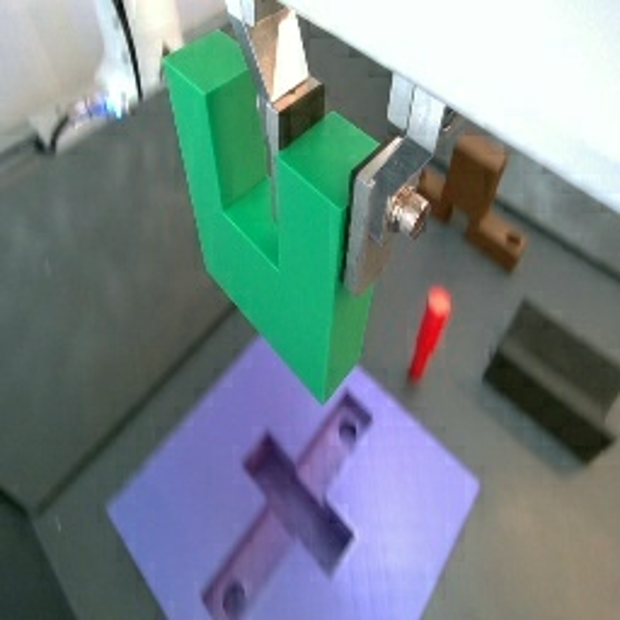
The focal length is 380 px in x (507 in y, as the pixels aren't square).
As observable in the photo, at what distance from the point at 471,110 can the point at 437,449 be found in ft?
1.03

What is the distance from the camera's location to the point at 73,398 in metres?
0.38

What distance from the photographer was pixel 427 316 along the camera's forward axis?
0.37 m

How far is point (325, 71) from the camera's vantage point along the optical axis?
558 mm

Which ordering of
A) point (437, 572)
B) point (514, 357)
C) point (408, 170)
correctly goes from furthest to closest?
point (514, 357) > point (437, 572) > point (408, 170)

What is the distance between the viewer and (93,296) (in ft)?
1.28

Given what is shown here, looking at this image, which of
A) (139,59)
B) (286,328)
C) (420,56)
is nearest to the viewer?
(420,56)

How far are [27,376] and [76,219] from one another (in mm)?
123

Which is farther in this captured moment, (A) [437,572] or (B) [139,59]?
(B) [139,59]

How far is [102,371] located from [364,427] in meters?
0.28

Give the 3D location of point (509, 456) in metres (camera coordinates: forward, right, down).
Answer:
(0.398, 0.219, 0.114)

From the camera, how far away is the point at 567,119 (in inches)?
2.37

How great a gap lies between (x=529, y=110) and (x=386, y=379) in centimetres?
39.1

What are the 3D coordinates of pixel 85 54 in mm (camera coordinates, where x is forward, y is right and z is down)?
(834, -481, -430)

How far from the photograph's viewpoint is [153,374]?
42.8cm

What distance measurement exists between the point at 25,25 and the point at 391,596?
947 millimetres

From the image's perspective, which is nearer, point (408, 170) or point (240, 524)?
point (408, 170)

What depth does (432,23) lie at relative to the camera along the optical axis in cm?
6.9

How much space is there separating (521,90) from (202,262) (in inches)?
16.74

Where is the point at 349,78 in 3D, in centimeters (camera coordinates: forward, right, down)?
(58.7, 7.4, -27.3)

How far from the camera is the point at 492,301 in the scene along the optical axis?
495mm

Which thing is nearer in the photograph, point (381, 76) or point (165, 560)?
point (165, 560)

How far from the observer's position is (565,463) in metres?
0.39
